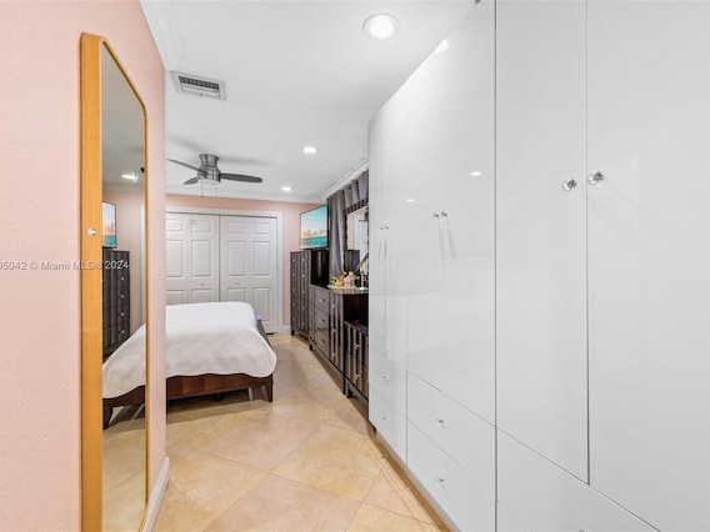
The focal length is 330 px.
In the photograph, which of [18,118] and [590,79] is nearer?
[18,118]

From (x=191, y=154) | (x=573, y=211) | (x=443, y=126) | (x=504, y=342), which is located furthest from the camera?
(x=191, y=154)

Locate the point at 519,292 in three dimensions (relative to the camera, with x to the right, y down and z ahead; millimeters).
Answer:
(573, 93, 1109)

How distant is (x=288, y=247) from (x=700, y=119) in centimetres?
573

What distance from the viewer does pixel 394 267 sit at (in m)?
2.04

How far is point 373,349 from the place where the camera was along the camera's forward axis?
2.38 meters

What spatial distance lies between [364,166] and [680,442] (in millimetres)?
3674

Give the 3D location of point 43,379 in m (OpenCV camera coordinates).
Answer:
(-0.68, 0.25, 0.75)

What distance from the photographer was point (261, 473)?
2.06 meters

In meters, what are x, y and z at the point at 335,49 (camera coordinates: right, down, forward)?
(-0.10, -1.21, 1.83)

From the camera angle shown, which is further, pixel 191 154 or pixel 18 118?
pixel 191 154

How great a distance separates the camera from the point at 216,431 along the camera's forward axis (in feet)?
8.53

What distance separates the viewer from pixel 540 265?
40.6 inches

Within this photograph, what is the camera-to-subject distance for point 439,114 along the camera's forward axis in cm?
158

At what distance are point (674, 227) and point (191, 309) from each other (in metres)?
4.27

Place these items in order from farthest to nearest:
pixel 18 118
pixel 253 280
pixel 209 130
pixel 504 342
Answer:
1. pixel 253 280
2. pixel 209 130
3. pixel 504 342
4. pixel 18 118

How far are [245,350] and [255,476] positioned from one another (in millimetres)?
1156

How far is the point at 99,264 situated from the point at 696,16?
1.61 meters

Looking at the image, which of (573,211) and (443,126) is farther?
(443,126)

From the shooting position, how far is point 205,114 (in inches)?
107

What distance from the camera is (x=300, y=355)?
15.4 ft

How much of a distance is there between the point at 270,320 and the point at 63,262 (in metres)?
5.21

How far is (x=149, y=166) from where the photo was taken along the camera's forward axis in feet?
5.20
